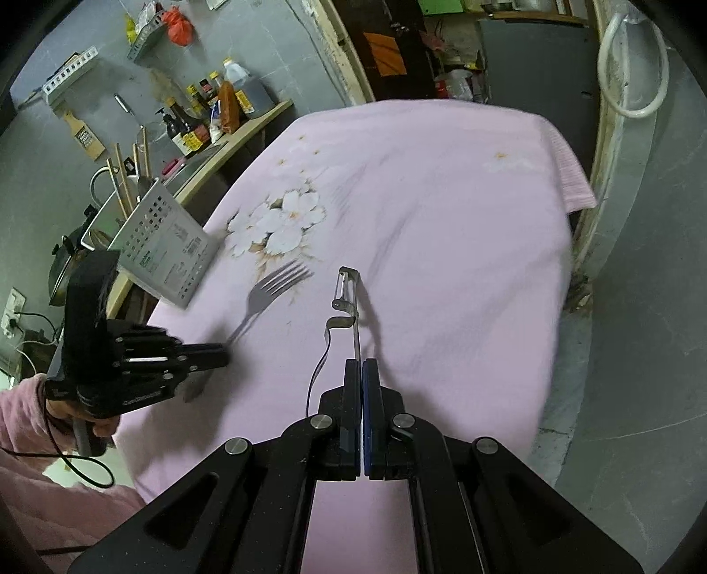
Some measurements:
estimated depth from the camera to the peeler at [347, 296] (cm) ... 21.8
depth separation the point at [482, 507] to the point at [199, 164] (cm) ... 70.5
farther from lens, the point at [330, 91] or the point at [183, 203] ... point at [330, 91]
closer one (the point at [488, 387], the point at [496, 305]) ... point at [488, 387]
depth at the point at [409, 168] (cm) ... 27.6
